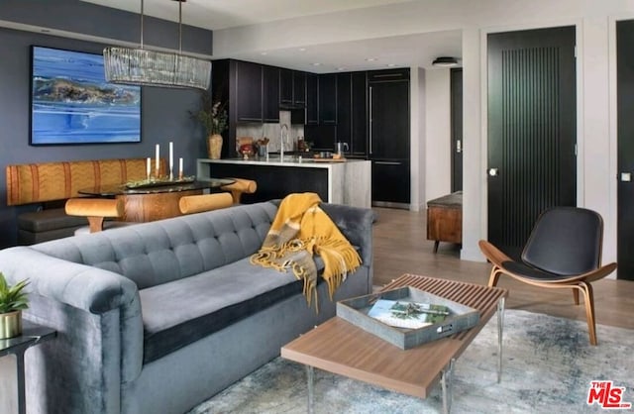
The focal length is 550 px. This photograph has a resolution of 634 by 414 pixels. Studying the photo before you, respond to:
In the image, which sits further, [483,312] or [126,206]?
[126,206]

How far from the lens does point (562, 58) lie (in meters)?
4.95

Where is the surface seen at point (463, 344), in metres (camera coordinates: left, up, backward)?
(-0.57, -0.54, -2.14)

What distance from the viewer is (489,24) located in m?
5.28

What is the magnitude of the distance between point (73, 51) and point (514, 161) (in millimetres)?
4956

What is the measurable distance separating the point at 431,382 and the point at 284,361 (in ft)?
4.43

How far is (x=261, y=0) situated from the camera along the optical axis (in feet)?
19.5

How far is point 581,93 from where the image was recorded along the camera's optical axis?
16.0 ft

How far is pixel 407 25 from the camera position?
5.91m

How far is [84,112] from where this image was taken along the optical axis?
640 cm

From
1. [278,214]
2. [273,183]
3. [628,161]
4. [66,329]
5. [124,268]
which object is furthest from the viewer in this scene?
[273,183]

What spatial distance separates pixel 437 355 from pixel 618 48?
3.94 m

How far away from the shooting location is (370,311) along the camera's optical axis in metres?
2.43

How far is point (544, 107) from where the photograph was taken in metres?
5.06

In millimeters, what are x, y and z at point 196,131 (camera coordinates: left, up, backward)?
(1762, 1109, -8000)

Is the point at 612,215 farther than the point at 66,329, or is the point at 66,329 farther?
the point at 612,215

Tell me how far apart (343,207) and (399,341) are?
2022 mm

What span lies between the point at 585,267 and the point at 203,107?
590cm

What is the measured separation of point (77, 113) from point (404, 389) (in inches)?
225

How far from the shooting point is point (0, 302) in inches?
78.2

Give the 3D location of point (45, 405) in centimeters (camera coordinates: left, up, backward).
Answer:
(112, -82, -224)

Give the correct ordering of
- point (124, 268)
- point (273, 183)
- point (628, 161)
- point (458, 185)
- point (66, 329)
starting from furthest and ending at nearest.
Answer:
point (458, 185) → point (273, 183) → point (628, 161) → point (124, 268) → point (66, 329)

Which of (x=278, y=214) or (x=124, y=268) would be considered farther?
(x=278, y=214)
